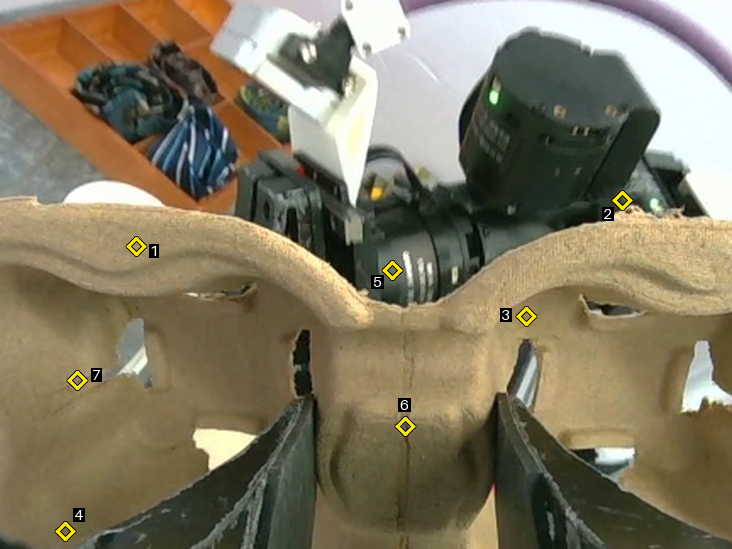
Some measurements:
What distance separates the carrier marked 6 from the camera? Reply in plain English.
I'd estimate 0.132 meters.

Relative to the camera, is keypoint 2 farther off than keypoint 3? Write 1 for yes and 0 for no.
1

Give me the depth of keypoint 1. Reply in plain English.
The camera is 0.126 meters from keypoint 1.

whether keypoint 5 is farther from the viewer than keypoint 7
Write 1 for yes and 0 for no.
1

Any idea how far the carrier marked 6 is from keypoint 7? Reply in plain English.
Close to 0.088 meters.

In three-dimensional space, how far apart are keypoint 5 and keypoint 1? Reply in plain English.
That's roughly 0.157 meters.

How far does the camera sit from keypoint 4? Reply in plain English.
I'd estimate 0.157 meters.

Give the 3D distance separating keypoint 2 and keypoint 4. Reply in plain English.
roughly 0.249 meters

